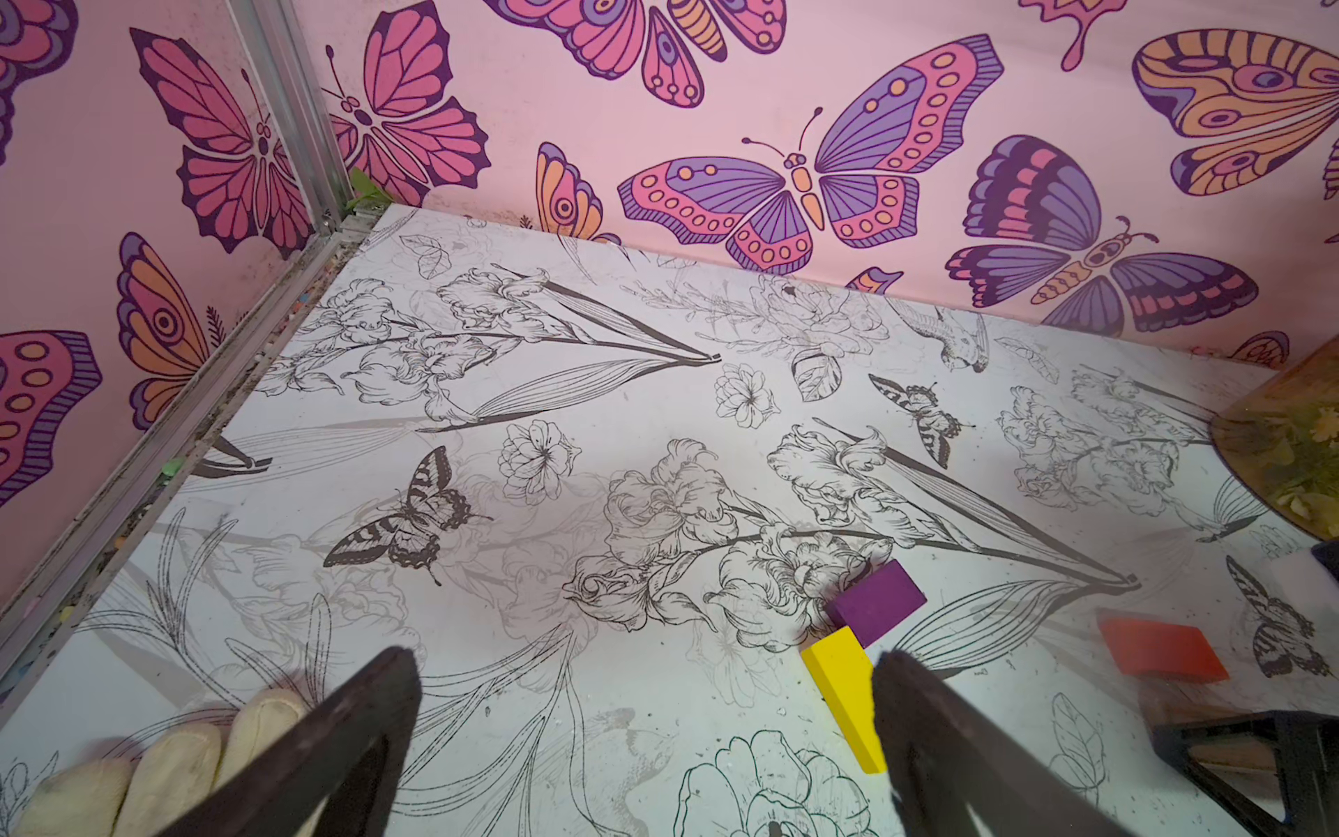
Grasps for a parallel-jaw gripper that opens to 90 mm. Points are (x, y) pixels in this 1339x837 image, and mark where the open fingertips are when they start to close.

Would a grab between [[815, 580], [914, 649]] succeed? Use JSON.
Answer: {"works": true}

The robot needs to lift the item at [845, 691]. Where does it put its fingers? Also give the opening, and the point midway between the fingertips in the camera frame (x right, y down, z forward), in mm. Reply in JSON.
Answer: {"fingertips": [[824, 564], [883, 684]], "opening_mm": 69, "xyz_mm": [127, 121, 291]}

